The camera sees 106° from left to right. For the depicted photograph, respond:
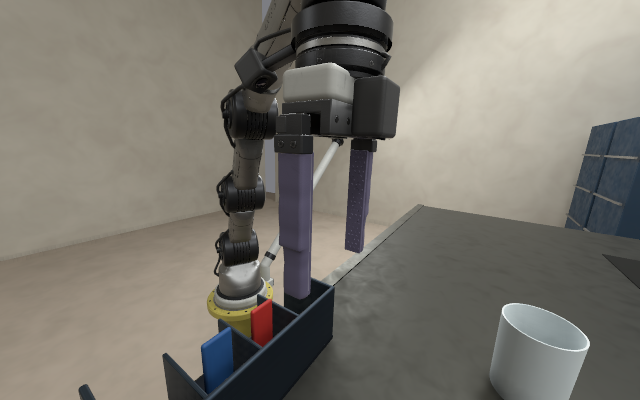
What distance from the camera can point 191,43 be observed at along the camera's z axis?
12.190 feet

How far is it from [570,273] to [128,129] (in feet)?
14.222

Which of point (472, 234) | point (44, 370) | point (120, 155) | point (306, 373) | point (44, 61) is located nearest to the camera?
point (306, 373)

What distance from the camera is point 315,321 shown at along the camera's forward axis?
0.426 m

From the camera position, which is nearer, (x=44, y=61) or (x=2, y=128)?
(x=2, y=128)

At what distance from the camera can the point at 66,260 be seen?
257.4 centimetres

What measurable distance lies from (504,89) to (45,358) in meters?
4.666

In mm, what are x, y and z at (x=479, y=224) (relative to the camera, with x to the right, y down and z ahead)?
(843, 130, 1279)

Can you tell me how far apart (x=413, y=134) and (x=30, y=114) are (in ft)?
14.769

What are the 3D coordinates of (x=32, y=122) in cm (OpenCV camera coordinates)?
(-303.0, -81.7, 254.9)

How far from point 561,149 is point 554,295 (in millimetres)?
2982

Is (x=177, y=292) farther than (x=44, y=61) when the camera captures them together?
No

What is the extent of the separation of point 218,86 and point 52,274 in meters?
3.358

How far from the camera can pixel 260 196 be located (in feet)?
1.686

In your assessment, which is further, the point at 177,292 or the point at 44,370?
the point at 177,292

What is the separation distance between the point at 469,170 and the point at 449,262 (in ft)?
9.461

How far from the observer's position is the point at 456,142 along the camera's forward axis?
3.239 metres

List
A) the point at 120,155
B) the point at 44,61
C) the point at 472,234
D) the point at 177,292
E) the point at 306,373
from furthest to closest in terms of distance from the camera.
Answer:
the point at 120,155
the point at 44,61
the point at 177,292
the point at 472,234
the point at 306,373

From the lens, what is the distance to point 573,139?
262.4 cm

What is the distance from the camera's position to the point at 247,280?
0.629m

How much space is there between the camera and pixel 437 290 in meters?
0.677

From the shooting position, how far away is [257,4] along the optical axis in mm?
4567

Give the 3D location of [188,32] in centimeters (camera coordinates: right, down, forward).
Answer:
(-198.9, -253.3, 365.7)
